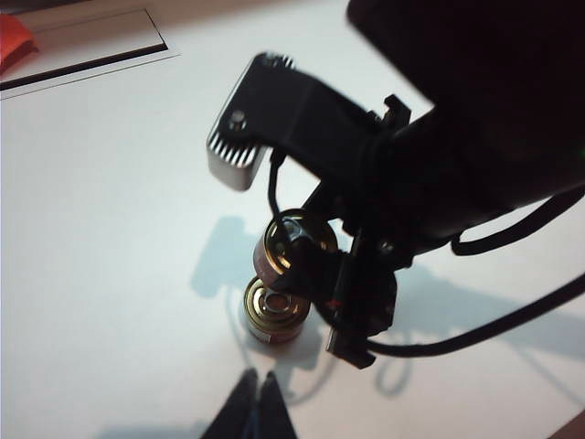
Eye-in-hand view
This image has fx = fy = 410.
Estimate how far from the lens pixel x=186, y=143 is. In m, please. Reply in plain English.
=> Looking through the camera, pixel x=186, y=143 is about 0.459m away.
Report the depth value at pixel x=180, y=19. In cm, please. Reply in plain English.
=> The range from the camera to pixel x=180, y=19 is 57.2cm.
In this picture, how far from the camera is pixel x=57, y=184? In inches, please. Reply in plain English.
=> The depth of pixel x=57, y=184 is 16.4in.
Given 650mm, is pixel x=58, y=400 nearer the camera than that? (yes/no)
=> Yes
